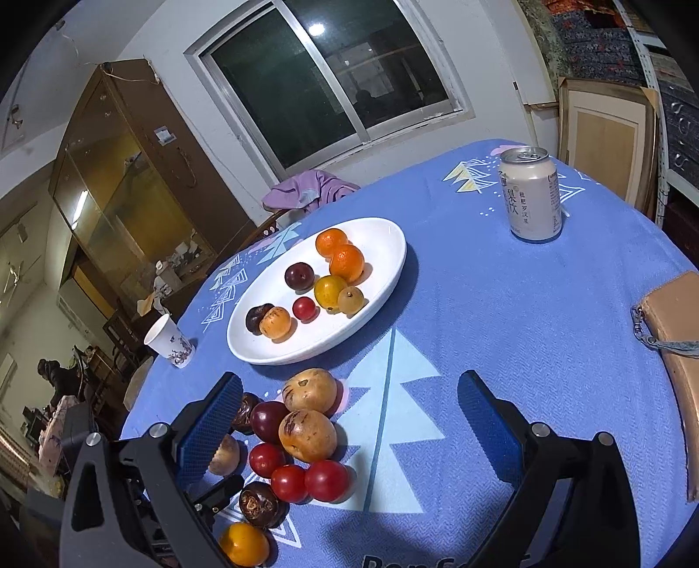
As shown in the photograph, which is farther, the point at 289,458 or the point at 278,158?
the point at 278,158

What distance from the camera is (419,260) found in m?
0.308

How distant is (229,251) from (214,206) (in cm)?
27.4

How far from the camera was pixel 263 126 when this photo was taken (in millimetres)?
1287

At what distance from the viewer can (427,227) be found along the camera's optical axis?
1.159ft

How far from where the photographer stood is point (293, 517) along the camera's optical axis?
151mm

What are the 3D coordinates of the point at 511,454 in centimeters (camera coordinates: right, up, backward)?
(4.9, -4.8, -6.2)

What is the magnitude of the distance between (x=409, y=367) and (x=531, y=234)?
7.34 inches

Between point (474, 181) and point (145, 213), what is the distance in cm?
159.4

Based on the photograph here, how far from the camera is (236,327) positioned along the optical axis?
341 mm

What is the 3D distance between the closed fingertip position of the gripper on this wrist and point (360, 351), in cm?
12.3

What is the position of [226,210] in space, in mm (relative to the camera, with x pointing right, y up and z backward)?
(-701, 489, -1336)

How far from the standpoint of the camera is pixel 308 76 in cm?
106.5

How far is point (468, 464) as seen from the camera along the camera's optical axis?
0.436 feet

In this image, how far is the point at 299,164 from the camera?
142.0 cm

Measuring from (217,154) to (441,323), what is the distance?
157.4cm

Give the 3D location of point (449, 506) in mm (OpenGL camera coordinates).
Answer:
(59, -125, -118)

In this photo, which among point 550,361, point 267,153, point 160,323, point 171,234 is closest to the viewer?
point 550,361

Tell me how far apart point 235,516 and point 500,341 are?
10.80 inches

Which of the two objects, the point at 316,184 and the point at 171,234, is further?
the point at 171,234

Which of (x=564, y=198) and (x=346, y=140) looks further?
(x=346, y=140)

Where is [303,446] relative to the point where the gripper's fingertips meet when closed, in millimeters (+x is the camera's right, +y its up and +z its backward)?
(-34, -65, -33)

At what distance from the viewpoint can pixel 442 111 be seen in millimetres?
1107

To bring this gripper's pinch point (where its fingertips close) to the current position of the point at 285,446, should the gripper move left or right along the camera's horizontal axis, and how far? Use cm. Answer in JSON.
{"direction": "left", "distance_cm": 4.9}

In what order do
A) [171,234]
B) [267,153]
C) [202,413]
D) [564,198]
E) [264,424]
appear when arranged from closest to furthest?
1. [202,413]
2. [264,424]
3. [564,198]
4. [171,234]
5. [267,153]

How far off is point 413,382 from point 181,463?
0.175 meters

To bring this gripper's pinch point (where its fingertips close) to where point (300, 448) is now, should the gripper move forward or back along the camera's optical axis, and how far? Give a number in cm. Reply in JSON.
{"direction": "forward", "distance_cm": 3.4}
